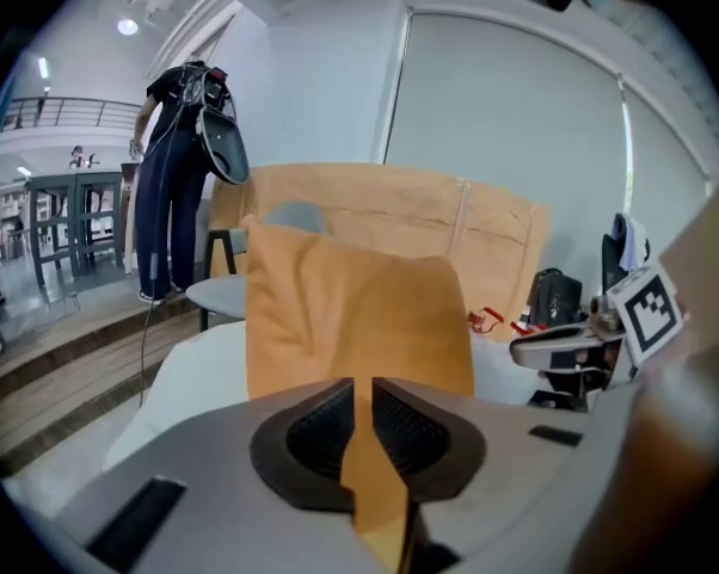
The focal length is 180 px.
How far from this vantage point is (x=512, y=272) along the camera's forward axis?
0.63 m

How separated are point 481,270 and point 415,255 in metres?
0.29

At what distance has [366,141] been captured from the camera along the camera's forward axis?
718mm

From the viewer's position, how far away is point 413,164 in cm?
83.6

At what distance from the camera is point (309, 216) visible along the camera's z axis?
77.4 cm

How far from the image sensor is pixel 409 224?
2.397 ft

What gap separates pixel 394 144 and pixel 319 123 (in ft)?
1.40

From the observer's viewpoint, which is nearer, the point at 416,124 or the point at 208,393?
the point at 208,393

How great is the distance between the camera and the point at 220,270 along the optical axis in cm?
89.1

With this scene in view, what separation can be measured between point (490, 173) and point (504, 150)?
0.17m

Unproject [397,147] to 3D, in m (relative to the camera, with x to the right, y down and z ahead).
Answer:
(0.207, -0.773, 0.837)

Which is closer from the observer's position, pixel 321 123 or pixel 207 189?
pixel 321 123

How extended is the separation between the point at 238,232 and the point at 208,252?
6.61 inches

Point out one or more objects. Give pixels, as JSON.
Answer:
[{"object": "orange cushion", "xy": [352, 322]}, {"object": "black bag", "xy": [552, 297]}, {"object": "white seat", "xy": [197, 382]}]

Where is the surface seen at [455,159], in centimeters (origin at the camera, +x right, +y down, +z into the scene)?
(50.4, -67.2, 76.2)

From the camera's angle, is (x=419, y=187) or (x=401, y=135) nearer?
(x=419, y=187)

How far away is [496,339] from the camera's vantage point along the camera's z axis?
56.9 cm

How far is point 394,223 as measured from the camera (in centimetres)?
74.7
